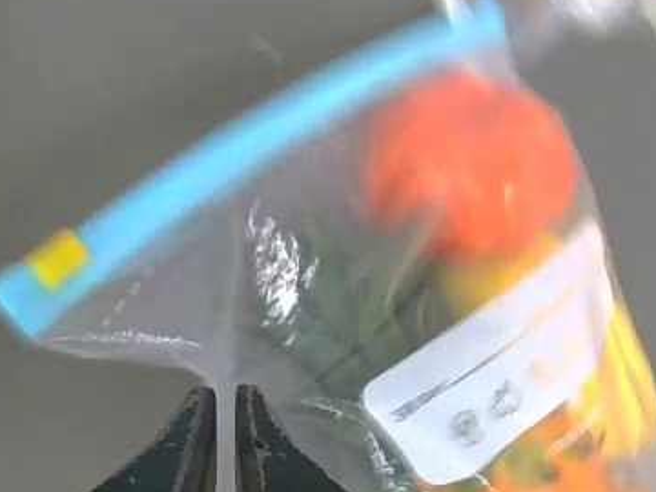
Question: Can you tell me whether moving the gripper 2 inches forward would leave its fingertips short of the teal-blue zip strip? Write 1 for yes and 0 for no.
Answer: 1

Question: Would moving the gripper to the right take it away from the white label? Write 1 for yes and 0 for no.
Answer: 0

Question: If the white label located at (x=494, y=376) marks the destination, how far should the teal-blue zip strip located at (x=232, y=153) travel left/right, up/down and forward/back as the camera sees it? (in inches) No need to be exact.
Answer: right 3 inches, down 3 inches, forward 0 inches

